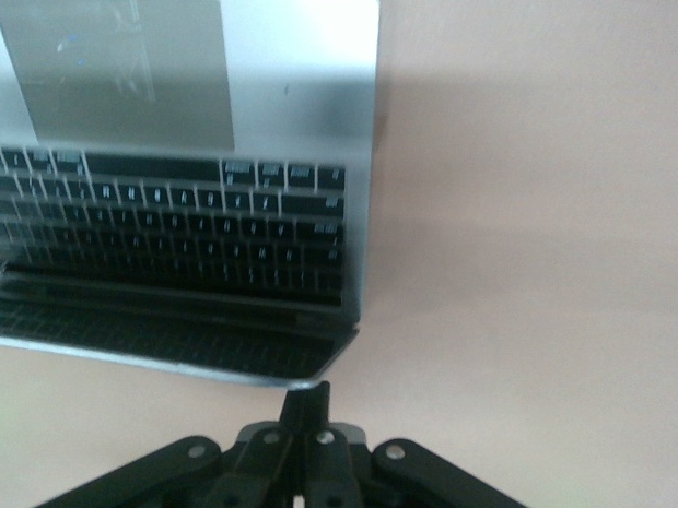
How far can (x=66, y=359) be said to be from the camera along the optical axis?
38.5 cm

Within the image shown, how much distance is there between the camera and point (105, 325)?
0.30 m

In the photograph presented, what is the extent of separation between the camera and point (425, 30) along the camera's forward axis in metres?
0.22

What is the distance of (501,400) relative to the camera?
332 millimetres

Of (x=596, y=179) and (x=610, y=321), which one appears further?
(x=610, y=321)

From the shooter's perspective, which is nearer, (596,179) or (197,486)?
(197,486)

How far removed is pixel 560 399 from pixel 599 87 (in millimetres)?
228

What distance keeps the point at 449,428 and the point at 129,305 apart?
278 millimetres

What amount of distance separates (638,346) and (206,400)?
1.137 ft

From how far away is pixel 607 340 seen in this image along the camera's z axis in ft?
0.96

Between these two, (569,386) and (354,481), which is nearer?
(354,481)

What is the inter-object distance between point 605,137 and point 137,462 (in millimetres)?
262

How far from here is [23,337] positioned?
0.27 meters

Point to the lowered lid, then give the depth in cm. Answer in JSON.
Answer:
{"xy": [174, 355], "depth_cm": 26.9}

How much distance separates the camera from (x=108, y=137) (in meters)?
0.26

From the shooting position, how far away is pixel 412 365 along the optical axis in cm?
32.7

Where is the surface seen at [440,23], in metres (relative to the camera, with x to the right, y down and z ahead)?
(0.052, -0.119, 0.217)

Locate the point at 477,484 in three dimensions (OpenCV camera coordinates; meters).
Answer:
(0.032, 0.053, 0.097)
